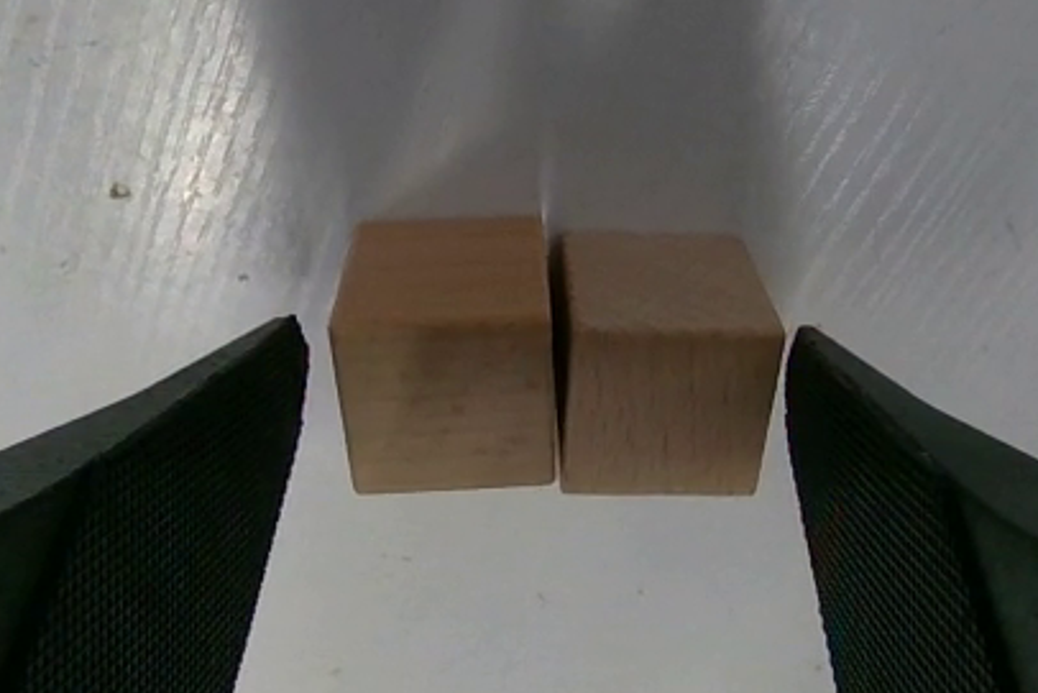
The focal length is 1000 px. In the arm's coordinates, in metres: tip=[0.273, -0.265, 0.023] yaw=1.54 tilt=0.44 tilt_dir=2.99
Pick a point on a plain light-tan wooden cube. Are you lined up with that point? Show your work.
Plain light-tan wooden cube: at (443, 328)
Going straight down, the gripper lands at: (539, 340)
Gap right in the picture ≈ -0.012 m
Gap up in the picture ≈ 0.010 m
Picture right, in the arm's axes = (cos(yaw), sin(yaw)) = (cos(1.54), sin(1.54)) = (0.031, 1.000)
Picture up, in the arm's axes = (-sin(yaw), cos(yaw)) = (-1.000, 0.031)
Move = gap right * picture right + gap up * picture up = -0.012 * (0.031, 1.000) + 0.010 * (-1.000, 0.031) = (-0.010, -0.012) m
New position = tip + move = (0.273, -0.265) + (-0.010, -0.012) = (0.263, -0.277) m
Distance to move = sqrt((-0.010)^2 + (-0.012)^2) = 0.016 m
Lined up (within 0.02 m)? 0.016 < 0.02, so yes
